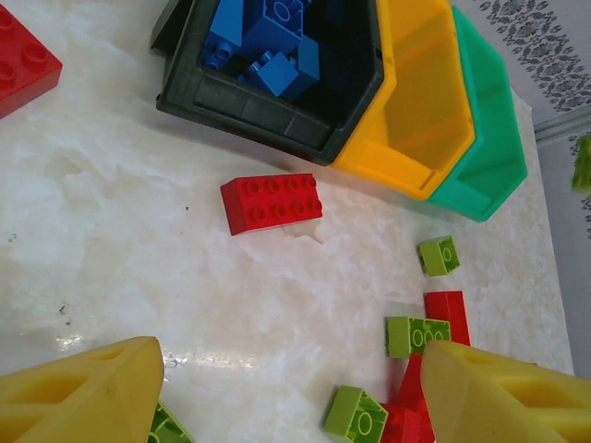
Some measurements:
hey which is further back, the spot at (423, 241) or the red brick located at (271, 203) Answer: spot at (423, 241)
Not the pixel distance, the real one: how far is the red brick located at (271, 203) from the black bin located at (259, 106) (cm)? Number only. Answer: 5.7
whats closer to the camera the spot at (215, 398) or the spot at (395, 235) Answer: spot at (215, 398)
How far is the spot at (246, 126) from where the picture was taken (cm)? Number only. Answer: 20.8
Depth to the spot at (150, 86), please. [cm] Number only. Answer: 21.0
what depth is the black bin located at (259, 106) at
[cm] Number only. Answer: 20.5
